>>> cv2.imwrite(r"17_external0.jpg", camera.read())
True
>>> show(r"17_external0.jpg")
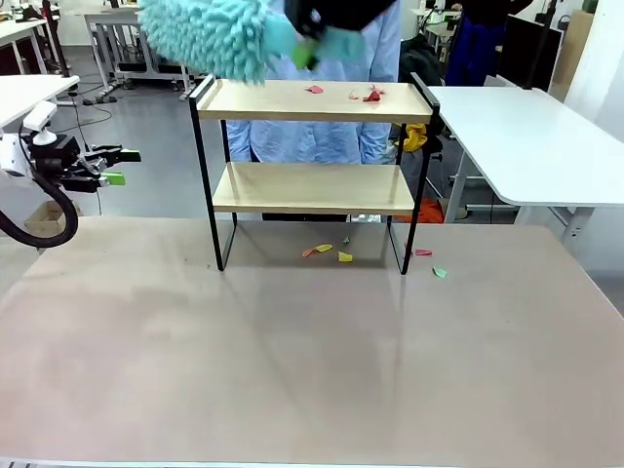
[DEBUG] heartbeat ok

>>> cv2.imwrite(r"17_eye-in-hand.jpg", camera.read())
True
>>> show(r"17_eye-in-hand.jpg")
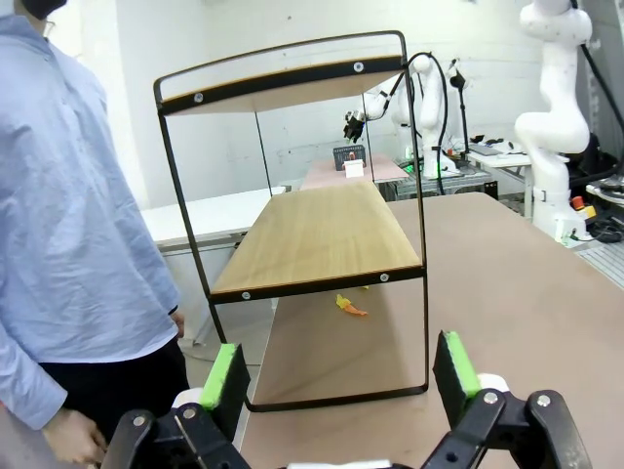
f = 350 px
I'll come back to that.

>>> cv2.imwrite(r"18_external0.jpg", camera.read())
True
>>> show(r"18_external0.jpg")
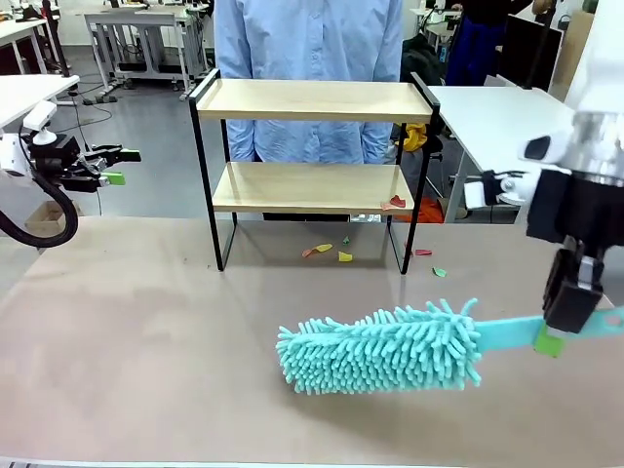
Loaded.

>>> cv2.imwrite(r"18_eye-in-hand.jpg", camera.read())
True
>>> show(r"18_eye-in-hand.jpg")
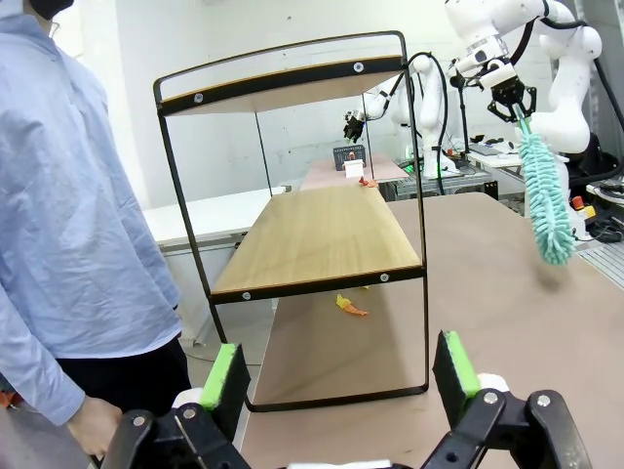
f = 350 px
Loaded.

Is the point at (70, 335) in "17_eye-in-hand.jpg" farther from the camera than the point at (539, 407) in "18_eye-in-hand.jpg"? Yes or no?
yes

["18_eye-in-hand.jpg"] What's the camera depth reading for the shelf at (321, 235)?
about 0.418 metres

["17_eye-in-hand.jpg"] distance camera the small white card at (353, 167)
about 2.022 metres

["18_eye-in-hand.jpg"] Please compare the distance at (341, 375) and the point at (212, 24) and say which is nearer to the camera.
the distance at (341, 375)

